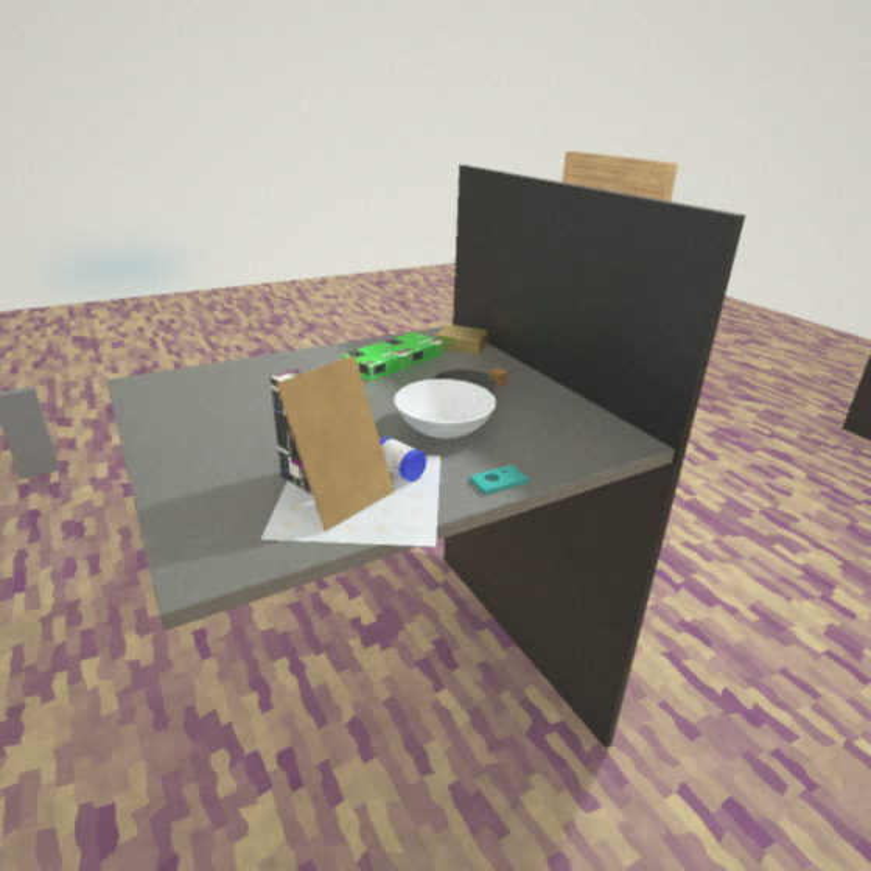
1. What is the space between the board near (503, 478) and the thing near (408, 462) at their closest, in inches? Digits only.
3
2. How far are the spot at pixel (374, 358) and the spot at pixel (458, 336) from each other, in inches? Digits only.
10
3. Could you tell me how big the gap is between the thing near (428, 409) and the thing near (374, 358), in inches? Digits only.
7
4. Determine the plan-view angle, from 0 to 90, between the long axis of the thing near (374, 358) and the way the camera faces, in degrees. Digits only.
43
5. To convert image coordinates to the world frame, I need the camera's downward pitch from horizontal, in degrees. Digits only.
29
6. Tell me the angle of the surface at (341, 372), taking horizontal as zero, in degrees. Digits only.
68
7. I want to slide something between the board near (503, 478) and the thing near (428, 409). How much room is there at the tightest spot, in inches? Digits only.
4
